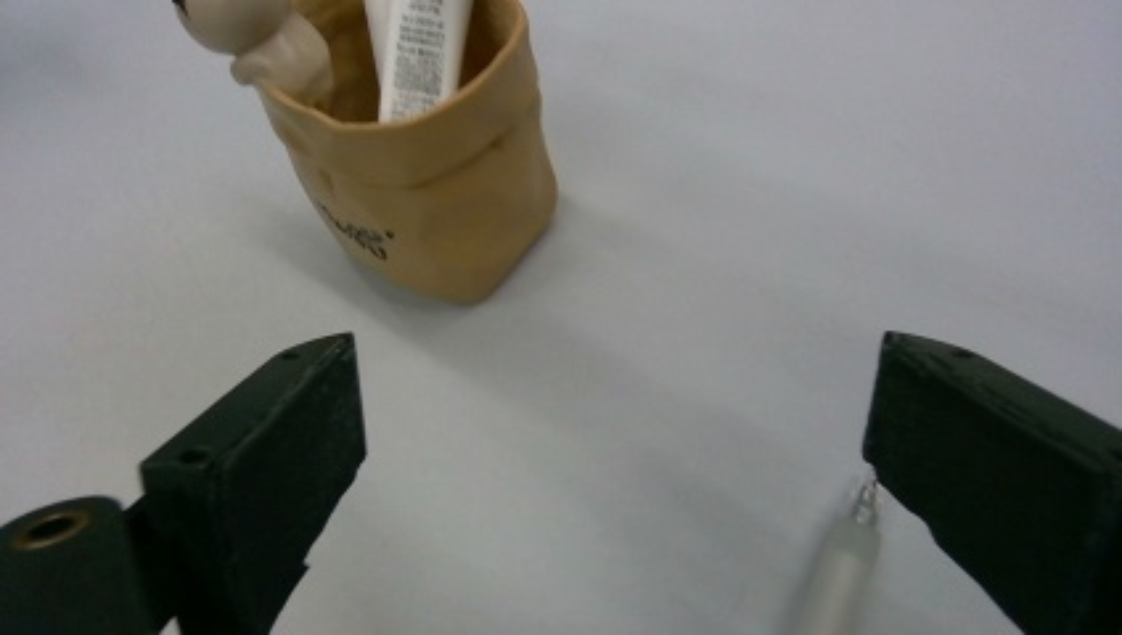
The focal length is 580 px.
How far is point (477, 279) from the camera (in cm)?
18.1
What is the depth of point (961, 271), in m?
0.181
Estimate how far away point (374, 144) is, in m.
0.134
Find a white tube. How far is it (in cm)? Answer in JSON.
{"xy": [427, 33], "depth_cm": 14.7}
